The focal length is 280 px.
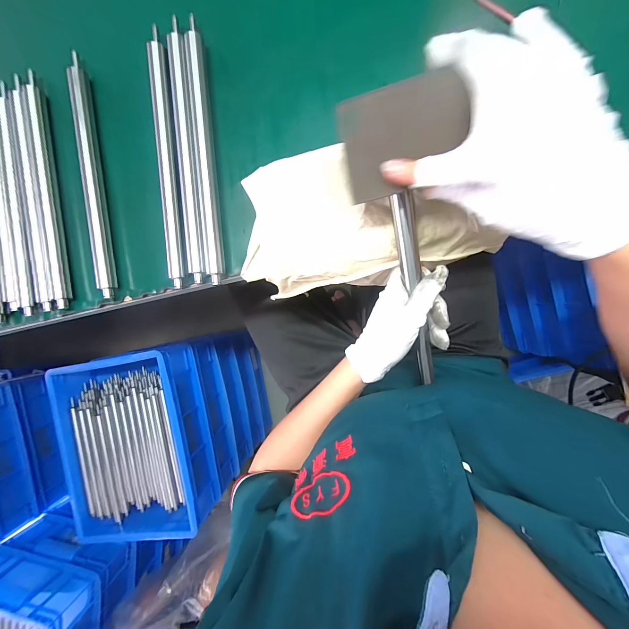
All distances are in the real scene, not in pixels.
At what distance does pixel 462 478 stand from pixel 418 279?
0.553ft

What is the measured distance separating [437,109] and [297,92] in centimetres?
15.8

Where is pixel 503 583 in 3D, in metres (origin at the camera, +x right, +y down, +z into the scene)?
(0.095, 0.136, 0.140)

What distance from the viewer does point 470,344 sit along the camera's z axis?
40.6 cm

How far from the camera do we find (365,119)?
199 millimetres

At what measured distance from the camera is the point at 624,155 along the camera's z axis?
6.48 inches

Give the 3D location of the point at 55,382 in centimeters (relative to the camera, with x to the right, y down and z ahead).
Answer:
(-58.0, 15.3, 62.1)

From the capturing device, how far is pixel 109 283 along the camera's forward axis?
312 mm

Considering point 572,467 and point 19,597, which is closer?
point 572,467

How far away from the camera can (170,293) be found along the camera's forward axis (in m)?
0.32

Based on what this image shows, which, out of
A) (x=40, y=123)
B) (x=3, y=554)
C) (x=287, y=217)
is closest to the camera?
(x=287, y=217)

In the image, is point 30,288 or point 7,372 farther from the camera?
point 7,372

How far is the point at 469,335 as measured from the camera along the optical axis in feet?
1.34

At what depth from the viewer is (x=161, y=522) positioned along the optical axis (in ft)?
1.99

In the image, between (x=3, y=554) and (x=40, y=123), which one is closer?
(x=40, y=123)

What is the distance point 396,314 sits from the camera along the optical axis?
282 millimetres

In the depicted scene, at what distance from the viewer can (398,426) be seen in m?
0.22

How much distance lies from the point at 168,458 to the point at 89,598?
335 mm

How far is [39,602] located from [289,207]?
91.6 cm

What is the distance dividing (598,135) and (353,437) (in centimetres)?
25.8

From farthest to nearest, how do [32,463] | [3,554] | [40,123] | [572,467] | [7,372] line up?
[7,372]
[32,463]
[3,554]
[40,123]
[572,467]

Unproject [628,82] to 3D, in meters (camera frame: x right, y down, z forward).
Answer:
(0.281, -0.207, 0.248)

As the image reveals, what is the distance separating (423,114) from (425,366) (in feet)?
0.81
